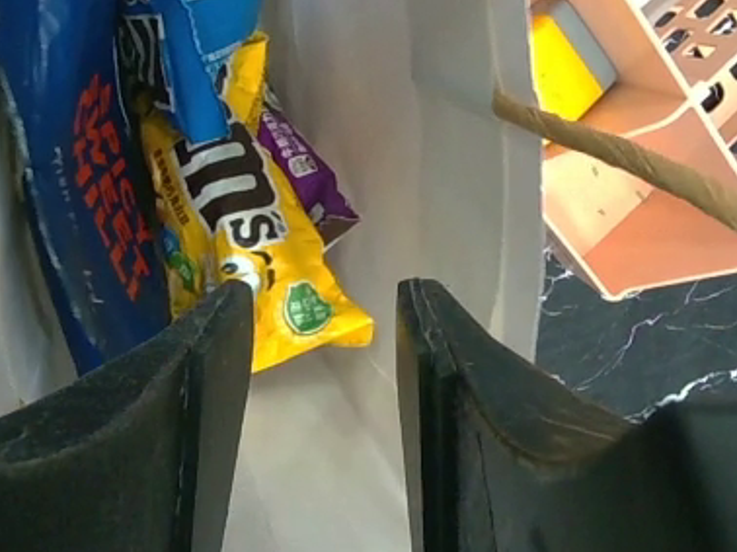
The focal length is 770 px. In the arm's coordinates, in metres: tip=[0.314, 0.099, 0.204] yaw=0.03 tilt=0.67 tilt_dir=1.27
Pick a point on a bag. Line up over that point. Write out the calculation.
Bag: at (402, 32)
Going straight down, the gripper lands at: (270, 209)
Gap right in the image: about 0.026 m
Gap up in the image: about 0.048 m
Image right, in the arm's axes = (cos(yaw), sin(yaw)) = (cos(0.03), sin(0.03)) = (1.000, 0.030)
Image up, in the arm's axes = (-sin(yaw), cos(yaw)) = (-0.030, 1.000)
Move = gap right * image right + gap up * image up = 0.026 * (1.000, 0.030) + 0.048 * (-0.030, 1.000) = (0.025, 0.049) m
New position = tip + move = (0.314, 0.099) + (0.025, 0.049) = (0.339, 0.148) m
Distance to move = sqrt(0.025^2 + 0.049^2) = 0.055 m
Lined up before the move (within 0.02 m)? 0.055 >= 0.02, so no
